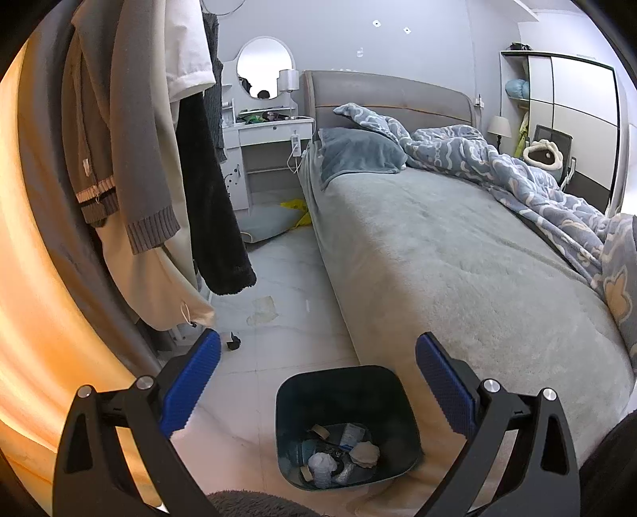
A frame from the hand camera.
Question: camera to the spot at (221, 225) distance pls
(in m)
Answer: 0.514m.

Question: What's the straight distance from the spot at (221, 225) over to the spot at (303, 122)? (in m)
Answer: Just about 1.229m.

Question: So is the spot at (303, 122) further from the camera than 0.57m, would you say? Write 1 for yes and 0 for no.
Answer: 1

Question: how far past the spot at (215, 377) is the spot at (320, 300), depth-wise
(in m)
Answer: That's about 0.296m.

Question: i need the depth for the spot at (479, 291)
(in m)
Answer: Maybe 0.334m.

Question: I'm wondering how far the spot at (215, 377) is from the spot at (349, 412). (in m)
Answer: Best guess: 0.441m.

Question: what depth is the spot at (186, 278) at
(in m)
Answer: I'd estimate 0.472m.

